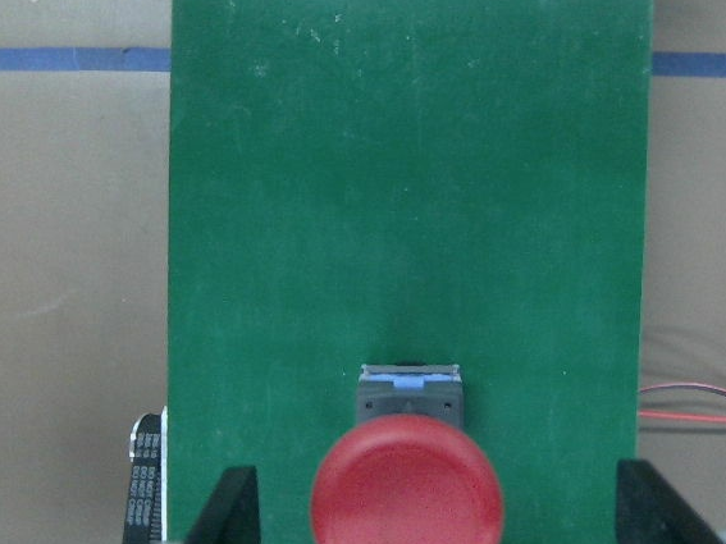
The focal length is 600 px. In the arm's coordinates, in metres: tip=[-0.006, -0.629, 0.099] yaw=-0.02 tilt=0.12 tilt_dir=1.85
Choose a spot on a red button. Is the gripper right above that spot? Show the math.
Red button: at (407, 498)
Going straight down, the gripper lands at: (433, 476)
Gap right in the image ≈ -0.007 m
Gap up in the image ≈ -0.002 m
Image right, in the arm's axes = (cos(yaw), sin(yaw)) = (cos(-0.02), sin(-0.02)) = (1.000, -0.020)
Image up, in the arm's axes = (-sin(yaw), cos(yaw)) = (0.020, 1.000)
Move = gap right × image right + gap up × image up = -0.007 × (1.000, -0.020) + (-0.002) × (0.020, 1.000) = (-0.007, -0.002) m
New position = tip + move = (-0.006, -0.629) + (-0.007, -0.002) = (-0.013, -0.631) m
Length of the move = √((-0.007)² + (-0.002)²) = 0.007 m
Lined up (within 0.02 m)? 0.007 < 0.02, so yes
